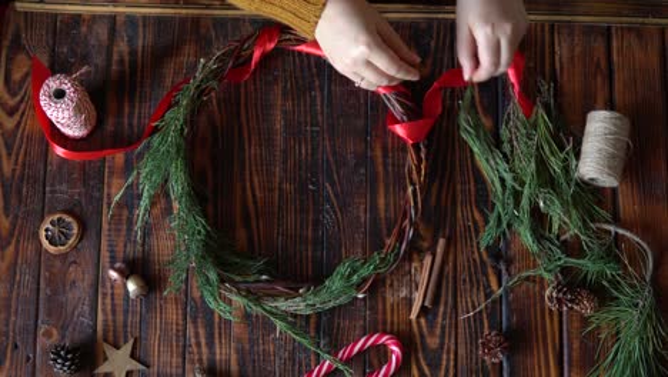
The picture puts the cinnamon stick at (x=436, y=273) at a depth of 1.23 m.
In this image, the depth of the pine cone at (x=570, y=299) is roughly 1.20 m.
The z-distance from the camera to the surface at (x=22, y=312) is 1.23 m.
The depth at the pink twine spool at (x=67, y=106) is 1.20 m.
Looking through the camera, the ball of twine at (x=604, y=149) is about 1.18 m away.
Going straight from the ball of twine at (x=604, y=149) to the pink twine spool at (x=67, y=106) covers 0.61 m.
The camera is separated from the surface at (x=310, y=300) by 1.19 m.
